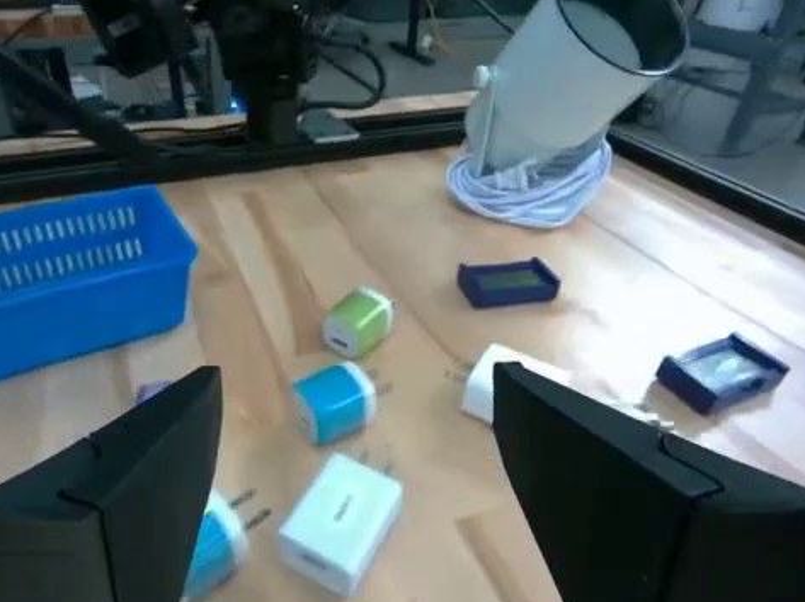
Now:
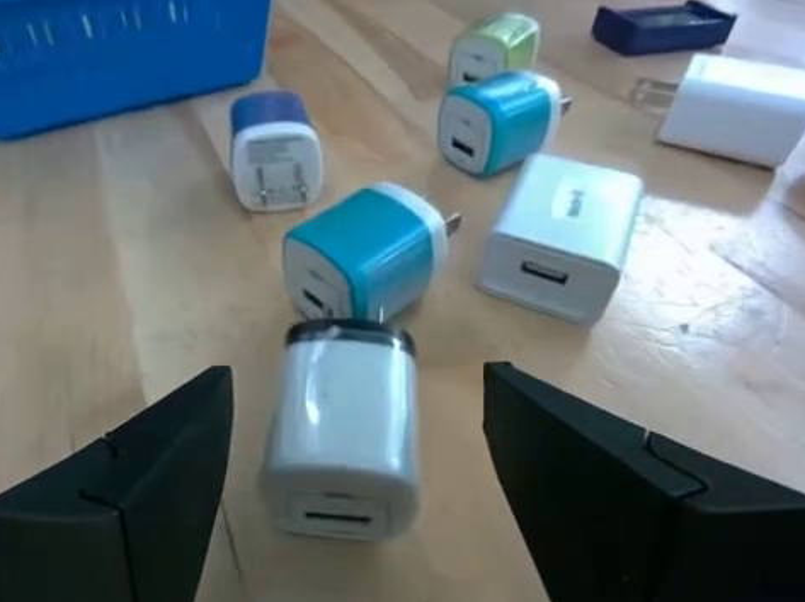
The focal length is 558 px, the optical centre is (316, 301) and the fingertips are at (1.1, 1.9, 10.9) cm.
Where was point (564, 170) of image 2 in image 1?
[348, 474]
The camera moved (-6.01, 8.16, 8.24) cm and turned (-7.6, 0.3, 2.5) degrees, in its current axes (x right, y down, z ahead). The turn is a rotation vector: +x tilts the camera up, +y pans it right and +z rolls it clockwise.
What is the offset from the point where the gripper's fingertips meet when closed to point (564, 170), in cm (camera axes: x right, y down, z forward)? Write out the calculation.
In image 1: (348, 474)
Lens distortion: small
Without the rotation = (348, 474) rotated by (7.6, -0.3, -2.5) degrees = (350, 394)
Parallax in y = 394 - 170 = 224 px
Pixels from centre = 394 - 301 = 93 px
Depth = (focal length * move down - pixels from centre * move ahead) / parallax = (558 * 8.16 - 93 * 8.24) / 224 = (4553.28 - 766.32) / 224 = 3786.96 / 224 = 16.9 cm
Right of the camera = (x - centre x) * depth / focal length = (564 - 316) * 16.9 / 558 = 7.5 cm
Down from the camera = (y - centre y) * depth / focal length = (170 - 301) * 16.9 / 558 = -4.0 cm
Offset = (right, down, depth) - fingertips = (7.5, -4.0, 16.9) - (1.1, 1.9, 10.9) = (6.4, -5.9, 6.0) cm
Between the fingers? no
